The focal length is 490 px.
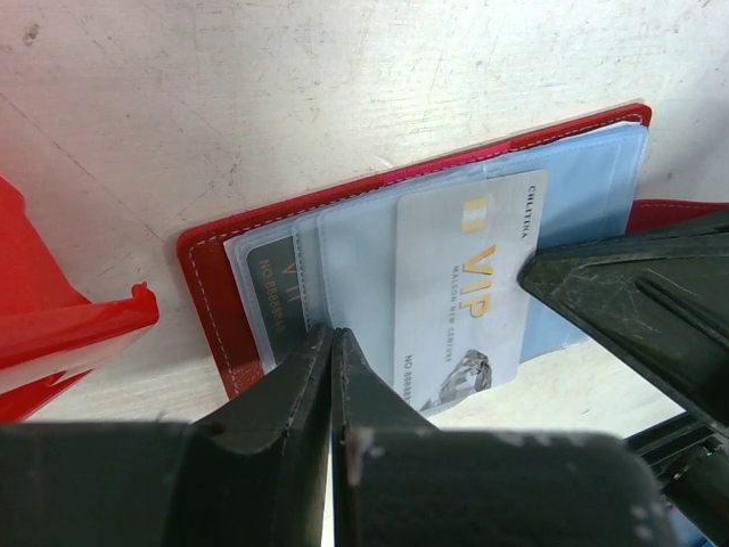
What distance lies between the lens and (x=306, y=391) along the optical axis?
9.3 centimetres

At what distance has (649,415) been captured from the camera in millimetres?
345

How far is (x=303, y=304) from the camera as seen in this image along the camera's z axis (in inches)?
5.69

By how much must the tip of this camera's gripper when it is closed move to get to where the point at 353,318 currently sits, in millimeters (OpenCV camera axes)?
(7, -5, 5)

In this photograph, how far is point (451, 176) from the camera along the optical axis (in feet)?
0.480

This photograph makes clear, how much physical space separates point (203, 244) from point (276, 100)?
1.56 inches

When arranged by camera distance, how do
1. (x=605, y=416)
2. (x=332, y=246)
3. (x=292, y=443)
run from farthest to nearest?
1. (x=605, y=416)
2. (x=332, y=246)
3. (x=292, y=443)

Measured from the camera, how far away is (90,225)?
0.111 m

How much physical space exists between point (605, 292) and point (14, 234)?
0.163 meters

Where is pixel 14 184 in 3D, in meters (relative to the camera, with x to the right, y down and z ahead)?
(-0.073, -0.019, 0.100)

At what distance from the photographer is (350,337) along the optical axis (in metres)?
0.132

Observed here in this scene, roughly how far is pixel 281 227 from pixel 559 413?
21.8 centimetres

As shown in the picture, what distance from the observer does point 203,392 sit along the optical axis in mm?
154

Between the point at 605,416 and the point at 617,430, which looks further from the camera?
the point at 617,430

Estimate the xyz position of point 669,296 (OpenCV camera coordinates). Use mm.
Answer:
(98, 8, 160)

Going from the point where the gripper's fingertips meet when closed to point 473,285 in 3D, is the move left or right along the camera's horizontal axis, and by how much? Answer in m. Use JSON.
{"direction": "right", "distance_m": 0.047}

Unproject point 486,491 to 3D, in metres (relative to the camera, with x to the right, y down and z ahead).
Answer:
(0.008, 0.013, 0.030)

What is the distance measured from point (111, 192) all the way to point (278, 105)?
0.142 feet

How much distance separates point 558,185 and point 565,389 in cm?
14.3

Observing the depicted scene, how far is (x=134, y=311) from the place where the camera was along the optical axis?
85 mm

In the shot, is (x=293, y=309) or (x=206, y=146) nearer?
(x=206, y=146)

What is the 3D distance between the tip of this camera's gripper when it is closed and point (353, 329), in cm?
1.0

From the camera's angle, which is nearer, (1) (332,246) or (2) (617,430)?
(1) (332,246)

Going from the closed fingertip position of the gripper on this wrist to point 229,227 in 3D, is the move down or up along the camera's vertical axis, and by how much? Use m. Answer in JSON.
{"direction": "up", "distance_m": 0.031}

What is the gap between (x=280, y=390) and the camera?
0.092m

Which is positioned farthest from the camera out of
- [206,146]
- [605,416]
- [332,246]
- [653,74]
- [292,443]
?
[605,416]

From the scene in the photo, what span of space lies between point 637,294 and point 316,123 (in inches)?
4.61
